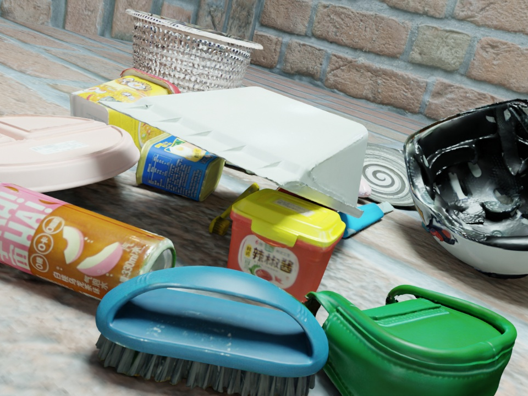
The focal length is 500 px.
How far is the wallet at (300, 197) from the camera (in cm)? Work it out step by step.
Edges: (276, 189), (337, 211)
True size across the line of sight ≈ 9.0 cm
Apparent size = √((337 − 276)² + (211 − 189)²) = 65 px
Depth = focal length × true size ÷ apparent size = 500 × 9.0 ÷ 65 = 69.2 cm
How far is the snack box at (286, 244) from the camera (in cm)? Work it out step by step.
Edges: (229, 214), (329, 261)
True size across the line of sight ≈ 9.7 cm
Apparent size = √((329 − 229)² + (261 − 214)²) = 110 px
Depth = focal length × true size ÷ apparent size = 500 × 9.7 ÷ 110 = 44.1 cm
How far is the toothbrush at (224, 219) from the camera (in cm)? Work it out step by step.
Edges: (252, 183), (214, 233)
True size across the line of sight ≈ 7.8 cm
Apparent size = √((252 − 214)² + (233 − 183)²) = 63 px
Depth = focal length × true size ÷ apparent size = 500 × 7.8 ÷ 63 = 61.9 cm
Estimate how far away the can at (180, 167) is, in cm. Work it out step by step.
Edges: (140, 154), (220, 177)
True size across the line of sight ≈ 10.6 cm
Apparent size = √((220 − 140)² + (177 − 154)²) = 83 px
Depth = focal length × true size ÷ apparent size = 500 × 10.6 ÷ 83 = 63.9 cm
